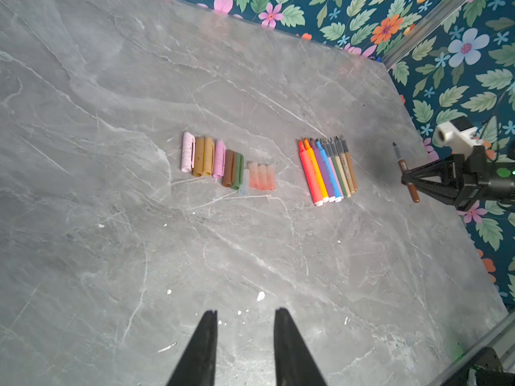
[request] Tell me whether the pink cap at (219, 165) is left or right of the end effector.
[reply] left
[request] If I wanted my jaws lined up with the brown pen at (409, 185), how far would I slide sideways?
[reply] right 28.6 centimeters
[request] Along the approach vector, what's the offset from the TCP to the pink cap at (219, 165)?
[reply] 28.0 centimeters
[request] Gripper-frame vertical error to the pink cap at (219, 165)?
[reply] down 5.8 centimeters
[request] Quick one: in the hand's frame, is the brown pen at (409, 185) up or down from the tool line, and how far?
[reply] down 11.2 centimeters
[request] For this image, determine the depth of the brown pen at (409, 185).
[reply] 43.3 centimeters
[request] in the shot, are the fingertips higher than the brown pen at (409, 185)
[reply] no
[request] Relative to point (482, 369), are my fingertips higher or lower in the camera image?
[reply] higher
